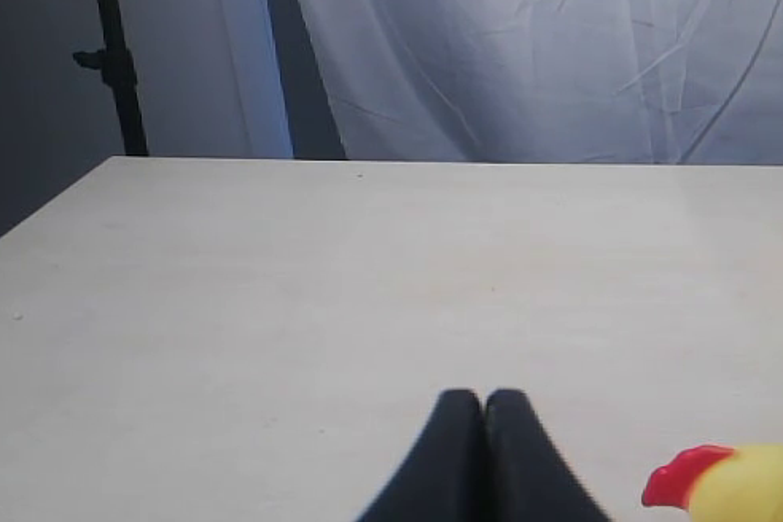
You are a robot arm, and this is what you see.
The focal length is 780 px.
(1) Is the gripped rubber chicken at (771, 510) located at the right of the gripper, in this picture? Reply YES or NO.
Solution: YES
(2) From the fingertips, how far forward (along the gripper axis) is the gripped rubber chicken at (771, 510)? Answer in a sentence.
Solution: Along the gripper's pointing direction, the gripped rubber chicken at (771, 510) lies ahead of the fingertips by 5.5 in.
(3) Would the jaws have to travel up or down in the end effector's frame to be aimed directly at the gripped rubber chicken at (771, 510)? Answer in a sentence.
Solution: In the gripper's frame, the vertical direction toward the gripped rubber chicken at (771, 510) is down.
